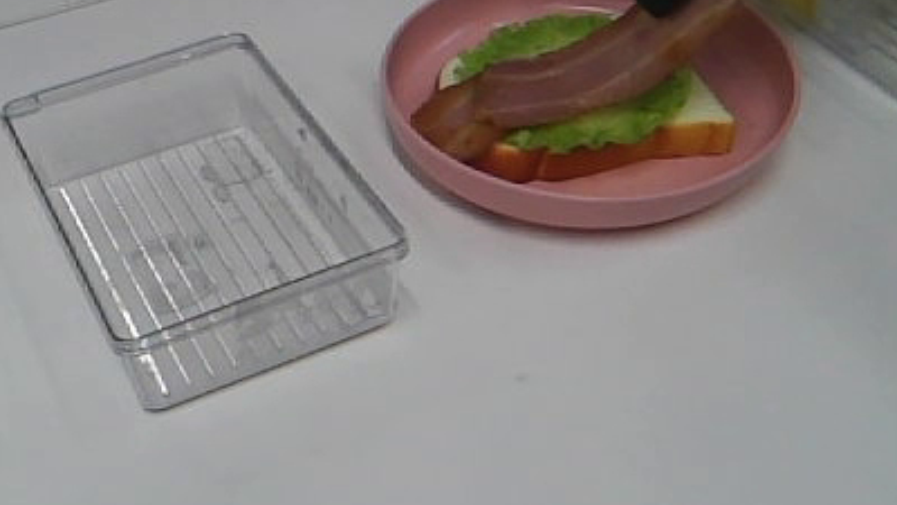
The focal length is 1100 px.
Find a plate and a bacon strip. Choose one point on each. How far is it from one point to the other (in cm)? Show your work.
Plate: at (750, 68), depth ≈ 58.1 cm
Bacon strip: at (624, 57), depth ≈ 53.0 cm
Offset across the image ≈ 8.0 cm
Depth offset = 58.1 - 53.0 = 5.1 cm
Distance = sqrt(offset across the image^2 + depth offset^2) = sqrt(8.0^2 + 5.1^2) = 9.5 cm
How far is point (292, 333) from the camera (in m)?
0.479
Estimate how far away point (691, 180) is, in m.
0.545
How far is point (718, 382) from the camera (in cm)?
46.7
